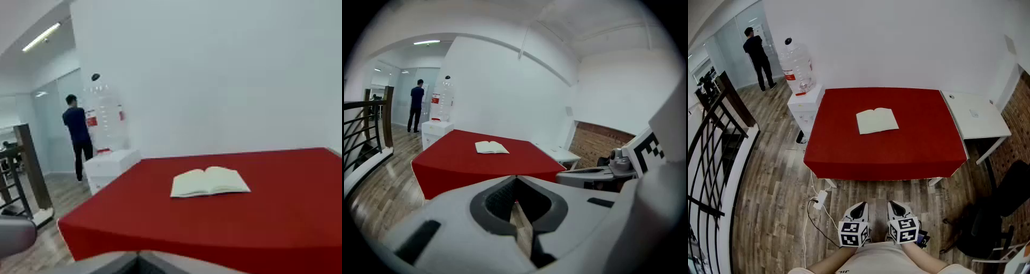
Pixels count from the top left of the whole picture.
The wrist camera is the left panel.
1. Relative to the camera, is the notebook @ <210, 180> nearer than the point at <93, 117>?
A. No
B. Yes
B
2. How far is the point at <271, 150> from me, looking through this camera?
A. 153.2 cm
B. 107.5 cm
B
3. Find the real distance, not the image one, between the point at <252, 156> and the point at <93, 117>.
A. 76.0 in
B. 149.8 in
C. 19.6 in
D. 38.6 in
D
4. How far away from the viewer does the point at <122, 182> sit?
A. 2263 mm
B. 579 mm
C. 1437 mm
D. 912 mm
D
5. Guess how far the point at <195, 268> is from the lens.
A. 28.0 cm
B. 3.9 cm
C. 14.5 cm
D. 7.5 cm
D
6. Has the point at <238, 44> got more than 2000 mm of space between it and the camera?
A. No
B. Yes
A
